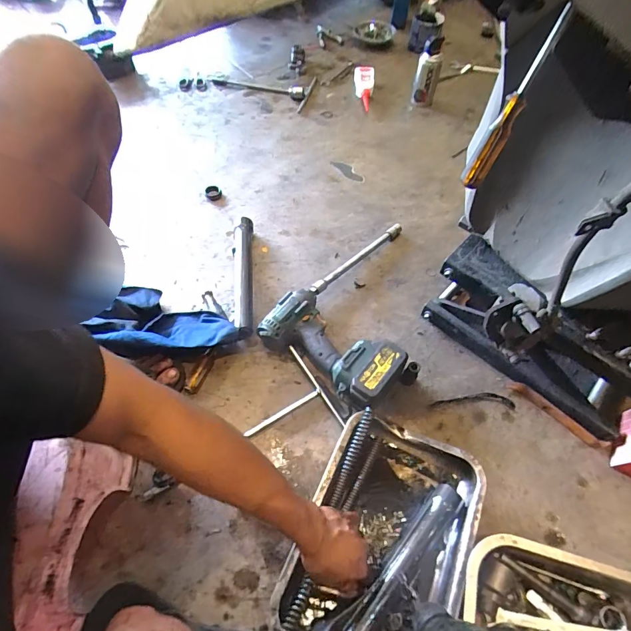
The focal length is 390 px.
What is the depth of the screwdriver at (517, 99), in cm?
41.1
